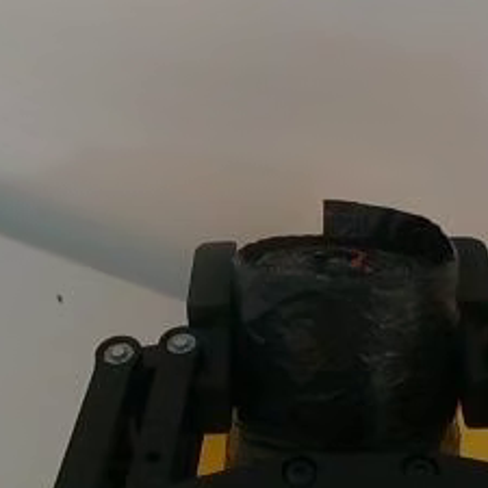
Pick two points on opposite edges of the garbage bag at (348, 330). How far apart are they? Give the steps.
Actual span ≈ 4.1 cm
Edge pixels: (236, 333), (457, 328)
Apparent span = √((457 - 236)² + (333 - 328)²) = 221 px
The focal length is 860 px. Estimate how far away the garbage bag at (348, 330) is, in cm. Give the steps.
Distance = focal length · actual span / apparent span = 860 · 4.1 / 221 = 16.0 cm
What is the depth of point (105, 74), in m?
0.21
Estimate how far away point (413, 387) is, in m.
0.15
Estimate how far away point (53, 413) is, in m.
0.24
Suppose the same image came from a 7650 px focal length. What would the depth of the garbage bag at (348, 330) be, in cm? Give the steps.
Distance = focal length · actual span / apparent span = 7650 · 4.1 / 221 = 141.9 cm
